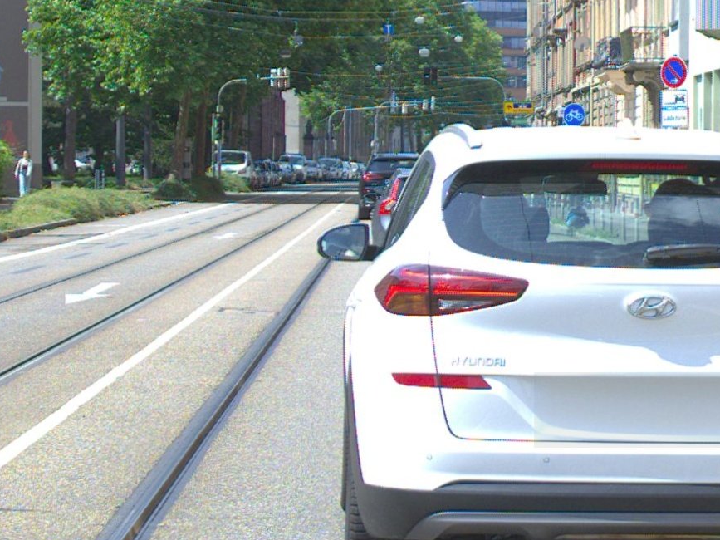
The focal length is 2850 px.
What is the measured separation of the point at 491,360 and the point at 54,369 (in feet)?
40.3

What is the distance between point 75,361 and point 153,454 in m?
6.54

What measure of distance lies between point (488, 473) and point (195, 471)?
589 cm

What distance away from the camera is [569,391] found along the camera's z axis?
8.35 meters

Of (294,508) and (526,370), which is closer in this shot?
(526,370)

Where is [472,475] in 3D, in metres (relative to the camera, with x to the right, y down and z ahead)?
(0.33, 0.60, 8.42)

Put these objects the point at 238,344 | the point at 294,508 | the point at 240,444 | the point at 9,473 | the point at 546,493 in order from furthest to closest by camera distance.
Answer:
1. the point at 238,344
2. the point at 240,444
3. the point at 9,473
4. the point at 294,508
5. the point at 546,493

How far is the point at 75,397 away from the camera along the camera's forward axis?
18156 millimetres

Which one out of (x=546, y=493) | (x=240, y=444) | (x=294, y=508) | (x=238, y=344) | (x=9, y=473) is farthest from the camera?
(x=238, y=344)

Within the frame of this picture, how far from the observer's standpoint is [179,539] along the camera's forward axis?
38.2ft

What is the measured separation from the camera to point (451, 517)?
27.7 ft

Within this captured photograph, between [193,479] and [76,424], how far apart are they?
2.53 meters

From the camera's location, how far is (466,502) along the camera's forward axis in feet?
27.5

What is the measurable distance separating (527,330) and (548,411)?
0.82 feet

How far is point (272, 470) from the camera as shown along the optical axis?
14304mm

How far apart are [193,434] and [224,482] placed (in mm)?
2218

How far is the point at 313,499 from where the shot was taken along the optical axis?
13073mm

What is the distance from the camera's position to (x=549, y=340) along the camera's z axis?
27.4 feet

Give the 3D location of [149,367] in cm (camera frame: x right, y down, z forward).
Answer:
(-151, 70, 2060)

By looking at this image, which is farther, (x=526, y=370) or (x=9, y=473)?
(x=9, y=473)

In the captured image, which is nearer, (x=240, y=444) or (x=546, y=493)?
(x=546, y=493)

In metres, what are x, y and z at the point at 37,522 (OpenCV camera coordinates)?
(-1.35, 1.05, 12.04)

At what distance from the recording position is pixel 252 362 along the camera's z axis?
21.7m
